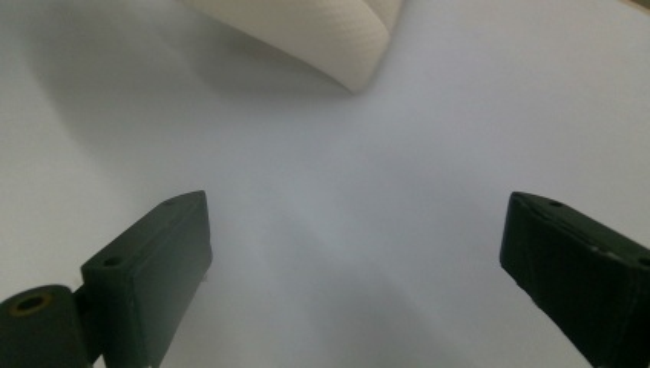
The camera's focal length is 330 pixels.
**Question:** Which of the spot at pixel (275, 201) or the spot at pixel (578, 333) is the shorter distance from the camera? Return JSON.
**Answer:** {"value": "spot at pixel (578, 333)"}

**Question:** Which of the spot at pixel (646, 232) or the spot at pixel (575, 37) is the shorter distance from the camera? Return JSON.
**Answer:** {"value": "spot at pixel (646, 232)"}

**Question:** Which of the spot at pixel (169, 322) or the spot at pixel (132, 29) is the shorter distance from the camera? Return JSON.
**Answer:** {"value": "spot at pixel (169, 322)"}

